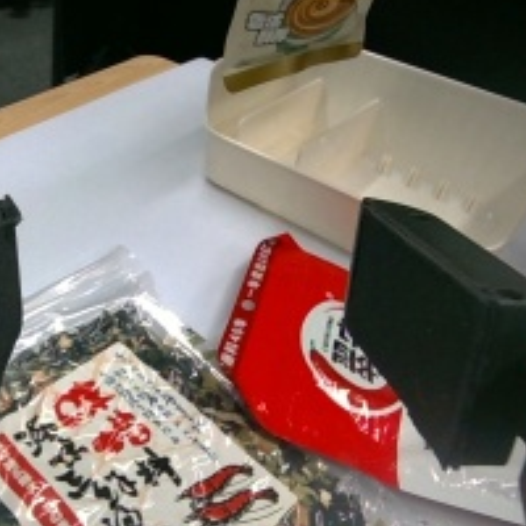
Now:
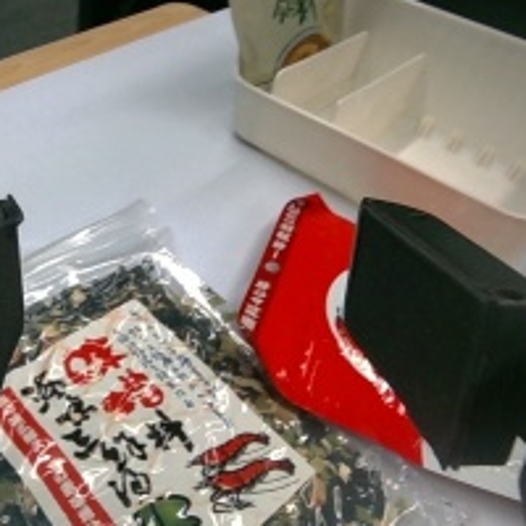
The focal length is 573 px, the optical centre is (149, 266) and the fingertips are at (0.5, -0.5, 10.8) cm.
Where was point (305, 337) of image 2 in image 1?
[282, 370]
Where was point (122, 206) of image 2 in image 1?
[103, 253]
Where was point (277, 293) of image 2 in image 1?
[253, 329]
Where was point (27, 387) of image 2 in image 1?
[20, 432]
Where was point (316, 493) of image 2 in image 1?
[300, 519]
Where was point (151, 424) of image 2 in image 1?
[140, 461]
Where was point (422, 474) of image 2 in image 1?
[398, 496]
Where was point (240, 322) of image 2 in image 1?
[220, 359]
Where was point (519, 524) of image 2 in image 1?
out of view
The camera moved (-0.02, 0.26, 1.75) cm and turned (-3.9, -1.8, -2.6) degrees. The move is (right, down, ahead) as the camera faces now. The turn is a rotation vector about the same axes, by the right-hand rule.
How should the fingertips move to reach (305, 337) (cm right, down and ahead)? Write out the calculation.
In image 1: (282, 370)
Lens distortion: small
Corrected for the turn = (282, 370) rotated by (3.9, 1.8, 2.6) degrees = (296, 337)
Shift in x = 296 - 305 = -9 px, too small to triangulate
Depth by eye ≈ 28.3 cm
Right of the camera = (x - centre x) * depth / focal length = (305 - 149) * 28.3 / 573 = 7.7 cm
Down from the camera = (y - centre y) * depth / focal length = (337 - 266) * 28.3 / 573 = 3.5 cm
From the fingertips = (right, down, depth) - fingertips = (7.7, 3.5, 28.3) - (0.5, -0.5, 10.8) = (7.2, 4.0, 17.5) cm
Between the fingers? no
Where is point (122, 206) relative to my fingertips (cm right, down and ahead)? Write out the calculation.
In image 1: (103, 253)
Lens distortion: small
Corrected for the turn = (103, 253) rotated by (3.9, 1.8, 2.6) degrees = (122, 212)
Shift in y = 212 - 206 = 6 px, too small to triangulate
Depth by eye ≈ 37.2 cm
Right of the camera = (x - centre x) * depth / focal length = (122 - 149) * 37.2 / 573 = -1.8 cm
Down from the camera = (y - centre y) * depth / focal length = (206 - 266) * 37.2 / 573 = -3.9 cm
From the fingertips = (right, down, depth) - fingertips = (-1.8, -3.9, 37.2) - (0.5, -0.5, 10.8) = (-2.3, -3.4, 26.4) cm
Between the fingers? no
